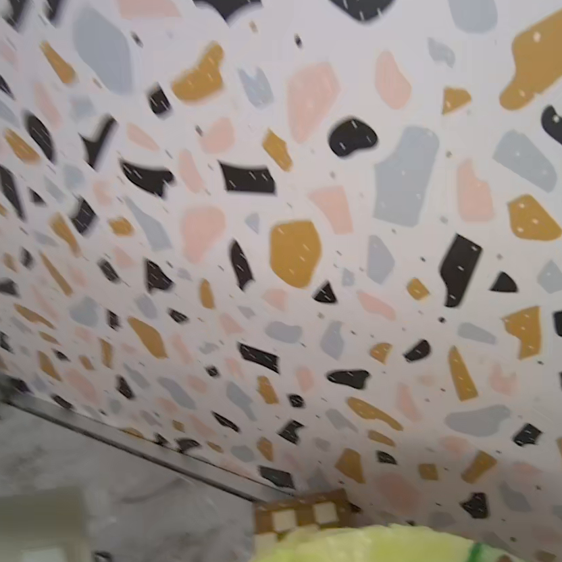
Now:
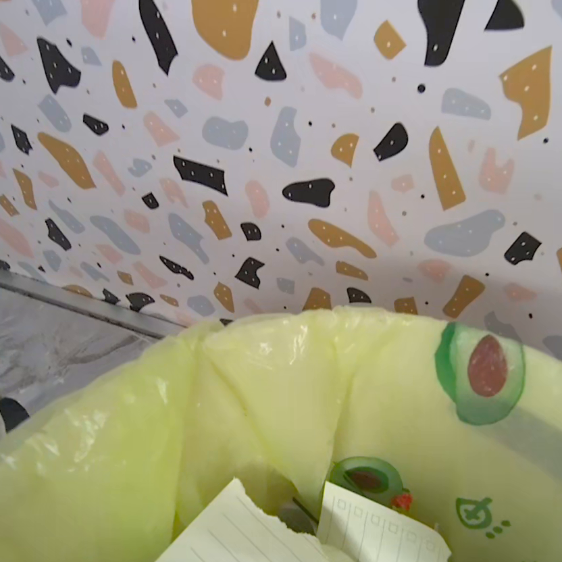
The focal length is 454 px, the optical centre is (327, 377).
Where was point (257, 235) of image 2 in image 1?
[300, 404]
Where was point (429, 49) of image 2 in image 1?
[448, 297]
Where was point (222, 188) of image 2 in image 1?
[275, 368]
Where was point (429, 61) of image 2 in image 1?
[448, 304]
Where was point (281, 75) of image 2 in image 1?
[333, 300]
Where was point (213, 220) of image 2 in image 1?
[264, 390]
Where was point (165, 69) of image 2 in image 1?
[242, 287]
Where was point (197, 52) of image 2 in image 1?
[269, 280]
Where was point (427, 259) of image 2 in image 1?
[447, 435]
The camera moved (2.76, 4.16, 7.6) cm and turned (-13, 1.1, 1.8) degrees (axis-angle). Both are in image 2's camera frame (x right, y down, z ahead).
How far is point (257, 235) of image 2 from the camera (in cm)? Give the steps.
Match in image 1: (300, 404)
Lens distortion: small, but non-square pixels can throw off triangulation
Estimated depth: about 45.0 cm
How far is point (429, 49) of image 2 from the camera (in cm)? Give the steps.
Match in image 1: (448, 297)
Lens distortion: small, but non-square pixels can throw off triangulation
Estimated depth: about 28.5 cm
